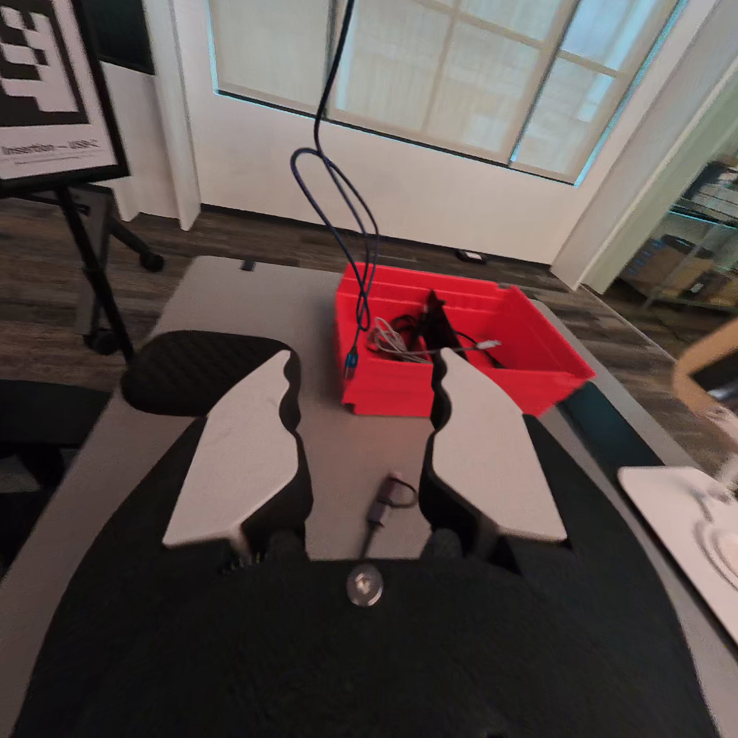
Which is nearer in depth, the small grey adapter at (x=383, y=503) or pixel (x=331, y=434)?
The small grey adapter at (x=383, y=503), I think.
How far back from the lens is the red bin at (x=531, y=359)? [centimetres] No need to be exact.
The camera is 46 cm from the red bin at (x=531, y=359).
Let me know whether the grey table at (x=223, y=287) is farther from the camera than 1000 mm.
no
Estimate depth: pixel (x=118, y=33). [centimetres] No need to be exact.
Looks like 84 cm.
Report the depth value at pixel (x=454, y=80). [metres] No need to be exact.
Roughly 2.22 m.
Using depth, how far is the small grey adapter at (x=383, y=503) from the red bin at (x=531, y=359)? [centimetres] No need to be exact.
That's roughly 31 cm.
